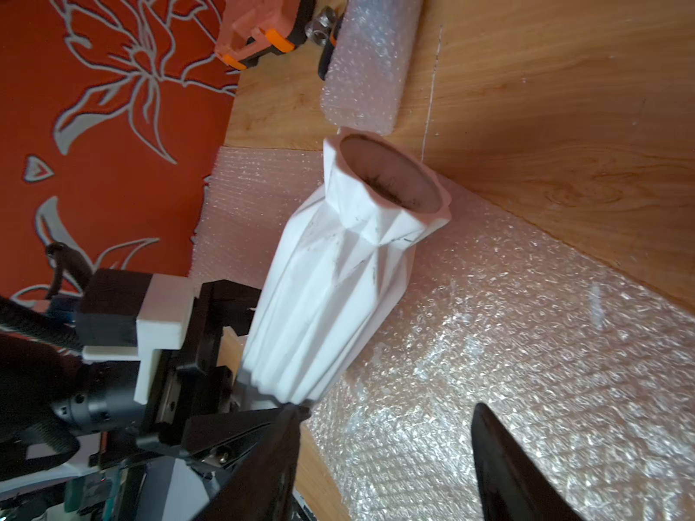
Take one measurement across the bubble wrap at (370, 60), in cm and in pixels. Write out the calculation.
Actual size ~ 7.7 cm
Opposite edges: (334, 52), (407, 69)
Size in the image = sqrt((407 - 334)**2 + (69 - 52)**2) = 75 px
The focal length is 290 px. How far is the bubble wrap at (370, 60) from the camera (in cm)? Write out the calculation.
Depth = focal length * actual size / size in the image = 290 * 7.7 / 75 = 29.8 cm
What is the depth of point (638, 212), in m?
0.186
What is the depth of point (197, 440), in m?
0.178
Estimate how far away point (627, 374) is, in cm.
17.8
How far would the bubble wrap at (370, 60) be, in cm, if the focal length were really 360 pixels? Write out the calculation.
Depth = focal length * actual size / size in the image = 360 * 7.7 / 75 = 37.0 cm
